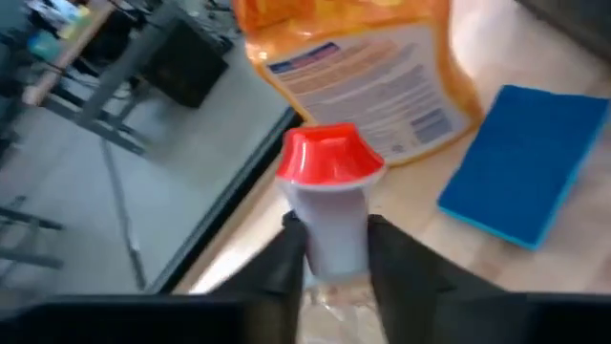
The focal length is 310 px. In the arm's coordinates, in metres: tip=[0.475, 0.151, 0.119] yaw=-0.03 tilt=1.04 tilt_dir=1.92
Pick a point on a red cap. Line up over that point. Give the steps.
Red cap: pixel (330, 157)
Spot straight below the gripper: (336, 228)
Error right in the image ≈ 0.013 m
Error up in the image ≈ 0.009 m
Image right, in the arm's axes = (cos(yaw), sin(yaw)) = (cos(-0.03), sin(-0.03)) = (1.000, -0.030)
Image up, in the arm's axes = (-sin(yaw), cos(yaw)) = (0.030, 1.000)
Move = error right × image right + error up × image up = 0.013 × (1.000, -0.030) + 0.009 × (0.030, 1.000) = (0.013, 0.009) m
Target = tip + move = (0.475, 0.151) + (0.013, 0.009) = (0.488, 0.160) m
Distance to move = √(0.013² + 0.009²) = 0.016 m
Lined up already (within 0.02 m)? 0.016 < 0.02, so yes
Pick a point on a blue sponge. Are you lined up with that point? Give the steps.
Blue sponge: pixel (530, 177)
Spot straight below the gripper: (336, 228)
Error right in the image ≈ 0.076 m
Error up in the image ≈ 0.059 m
Image right, in the arm's axes = (cos(yaw), sin(yaw)) = (cos(-0.03), sin(-0.03)) = (1.000, -0.030)
Image up, in the arm's axes = (-sin(yaw), cos(yaw)) = (0.030, 1.000)
Move = error right × image right + error up × image up = 0.076 × (1.000, -0.030) + 0.059 × (0.030, 1.000) = (0.078, 0.057) m
Target = tip + move = (0.475, 0.151) + (0.078, 0.057) = (0.553, 0.208) m
Distance to move = √(0.078² + 0.057²) = 0.097 m
Lined up (within 0.02 m)? 0.097 ≥ 0.02, so no
